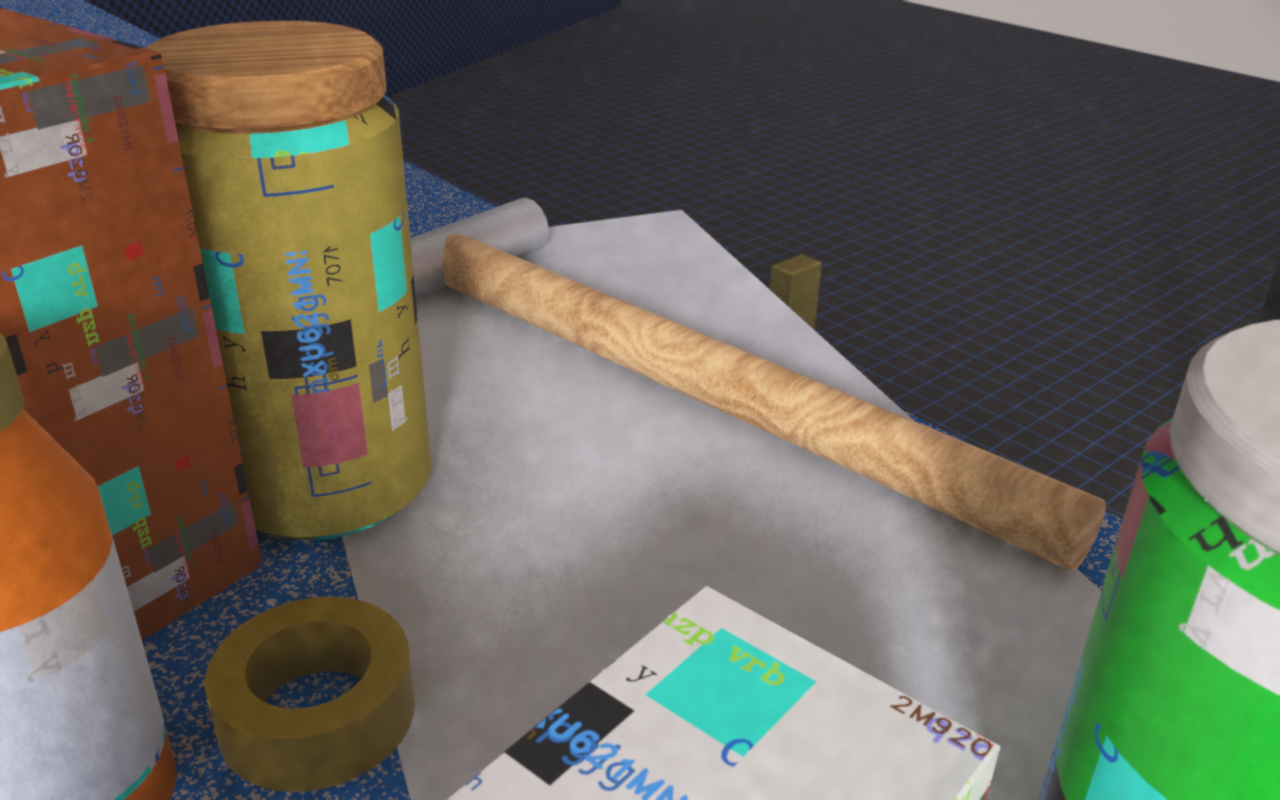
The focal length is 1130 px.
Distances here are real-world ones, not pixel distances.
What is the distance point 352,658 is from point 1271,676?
0.751 feet

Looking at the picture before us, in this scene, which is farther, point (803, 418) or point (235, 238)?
point (803, 418)

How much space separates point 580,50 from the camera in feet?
14.687

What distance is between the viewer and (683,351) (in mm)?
437

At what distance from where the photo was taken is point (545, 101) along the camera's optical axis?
387.8cm

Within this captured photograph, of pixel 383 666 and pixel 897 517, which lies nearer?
pixel 383 666

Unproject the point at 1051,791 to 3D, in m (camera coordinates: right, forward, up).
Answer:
(0.084, 0.231, -0.080)

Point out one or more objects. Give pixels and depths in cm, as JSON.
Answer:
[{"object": "jar", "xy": [306, 266], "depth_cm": 31.5}]

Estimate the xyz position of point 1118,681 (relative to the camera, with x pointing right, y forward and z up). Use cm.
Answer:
(8.5, 20.0, -5.0)

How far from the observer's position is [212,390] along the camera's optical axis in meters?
0.320

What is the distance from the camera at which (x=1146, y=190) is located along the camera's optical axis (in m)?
3.247

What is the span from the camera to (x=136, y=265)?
0.288 m

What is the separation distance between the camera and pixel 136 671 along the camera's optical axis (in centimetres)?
26.0

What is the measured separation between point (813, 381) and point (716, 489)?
0.055m

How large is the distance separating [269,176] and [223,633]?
0.135m

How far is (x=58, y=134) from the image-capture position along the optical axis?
26.1 cm

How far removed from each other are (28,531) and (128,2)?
3.095m

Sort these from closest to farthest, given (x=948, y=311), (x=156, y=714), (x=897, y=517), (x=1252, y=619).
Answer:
1. (x=1252, y=619)
2. (x=156, y=714)
3. (x=897, y=517)
4. (x=948, y=311)
